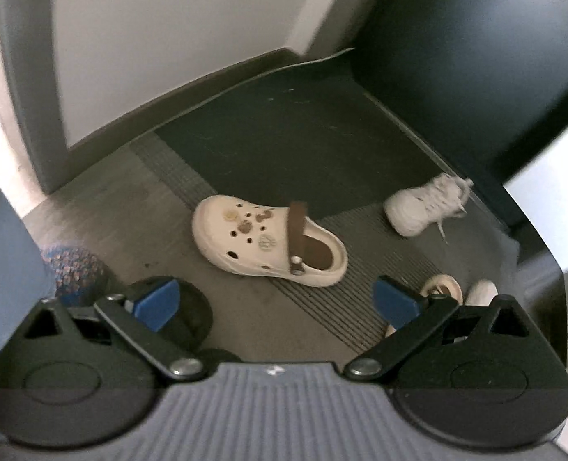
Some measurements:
Q: Which is more close to camera, the spot at 443,203 or the spot at 47,156?
A: the spot at 47,156
Q: Please report the distance between the lens and the spot at 369,257. (in cm) Round it. Don't use digits.
A: sixty centimetres
Q: Give me the depth of the spot at 98,240. (in cm) Round it. Don't use digits.
A: forty-two centimetres
Q: Let me check the distance from the spot at 508,151 to the spot at 47,156. (in cm) Round it. Don't use digits.
A: one hundred seventeen centimetres
Q: Can you tell if the spot at 508,151 is closer to the camera than the spot at 390,226? Answer yes or no.
A: no
Q: how far away is the spot at 449,131 from the camera in this shot
(in cm) Round it. Don't use digits.
A: eighty-seven centimetres
